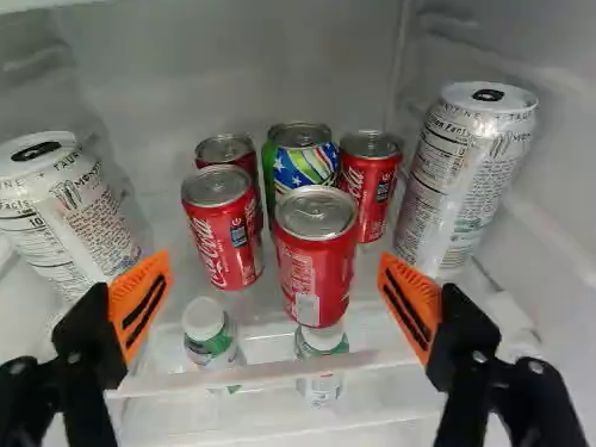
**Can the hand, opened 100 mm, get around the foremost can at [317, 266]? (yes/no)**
yes

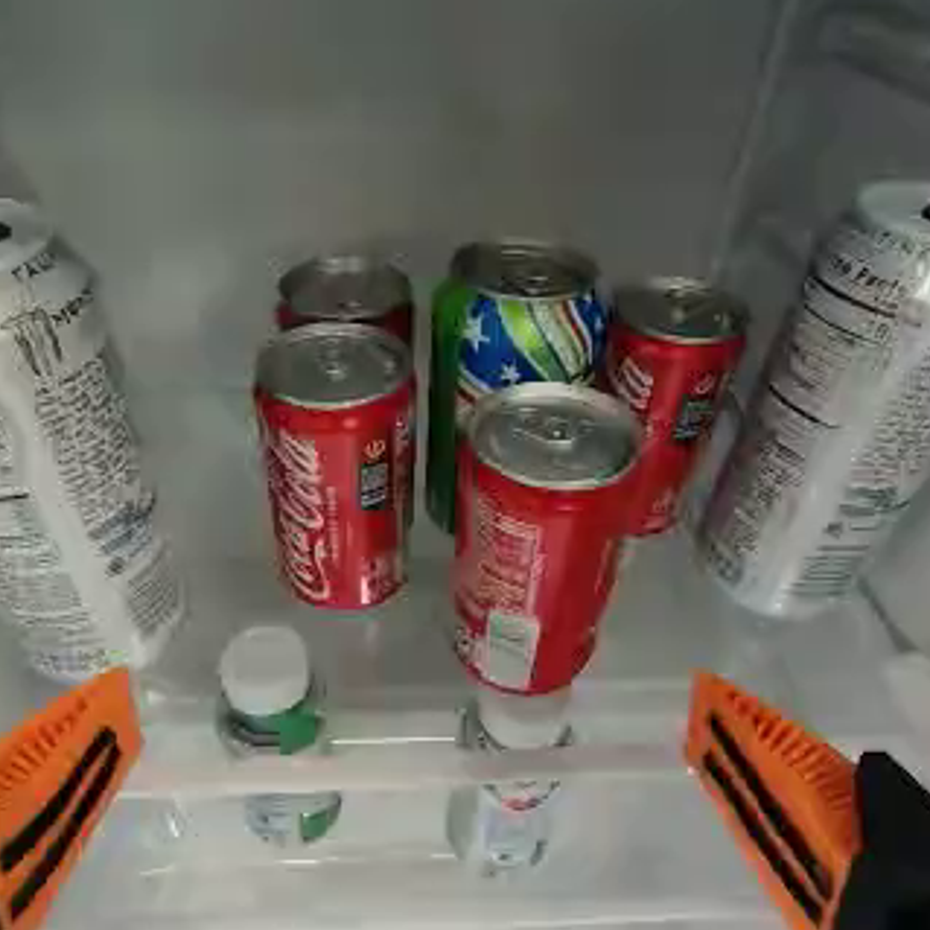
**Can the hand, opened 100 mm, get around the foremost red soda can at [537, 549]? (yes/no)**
yes

